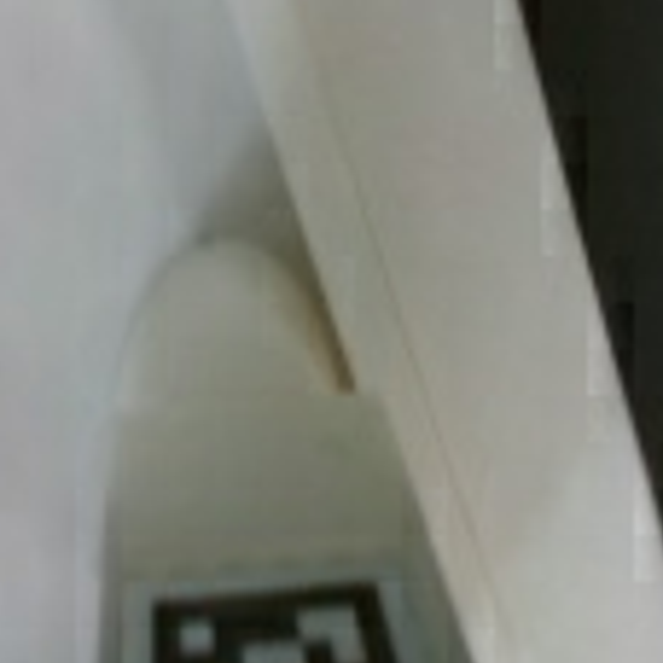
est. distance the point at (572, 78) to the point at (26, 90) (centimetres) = 7.7
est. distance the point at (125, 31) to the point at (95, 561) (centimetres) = 4.5
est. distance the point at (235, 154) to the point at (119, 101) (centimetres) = 1.6
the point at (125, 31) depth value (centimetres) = 12.0
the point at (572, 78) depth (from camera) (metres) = 0.137
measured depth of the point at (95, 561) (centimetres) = 13.5
